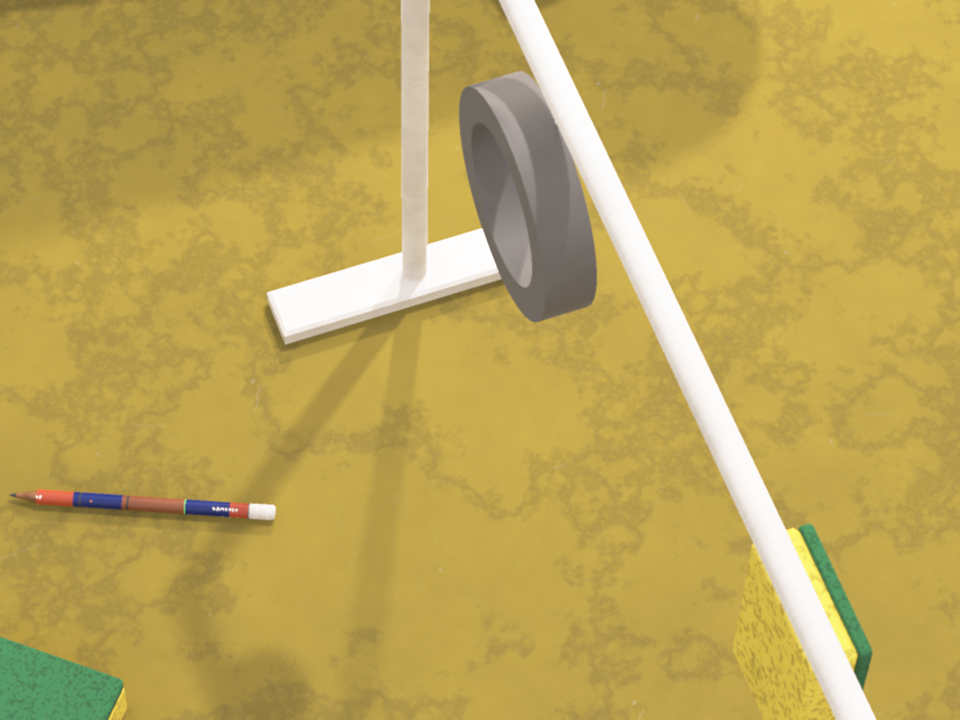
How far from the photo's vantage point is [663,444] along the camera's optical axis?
1.835m

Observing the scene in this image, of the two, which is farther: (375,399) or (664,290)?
(375,399)

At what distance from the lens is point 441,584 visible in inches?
70.40

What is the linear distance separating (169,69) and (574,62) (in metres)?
0.232

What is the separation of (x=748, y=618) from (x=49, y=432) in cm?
55.3

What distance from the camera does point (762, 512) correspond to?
1339 millimetres

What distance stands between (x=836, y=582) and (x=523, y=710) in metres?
0.426

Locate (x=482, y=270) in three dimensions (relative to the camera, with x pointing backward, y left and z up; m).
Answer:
(-1.877, -0.001, 0.049)

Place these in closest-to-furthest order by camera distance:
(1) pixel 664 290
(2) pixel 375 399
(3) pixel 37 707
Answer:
(1) pixel 664 290
(3) pixel 37 707
(2) pixel 375 399

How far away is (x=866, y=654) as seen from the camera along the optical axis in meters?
1.337

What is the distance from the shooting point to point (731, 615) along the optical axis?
5.845ft

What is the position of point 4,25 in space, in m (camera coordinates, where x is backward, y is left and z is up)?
(-1.974, 0.274, 0.193)

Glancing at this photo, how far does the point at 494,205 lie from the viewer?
155.0 cm

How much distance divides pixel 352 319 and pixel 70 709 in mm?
283

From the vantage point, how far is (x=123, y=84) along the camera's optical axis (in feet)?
6.410

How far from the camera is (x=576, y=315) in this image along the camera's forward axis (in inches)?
73.90

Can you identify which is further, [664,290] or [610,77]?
[610,77]
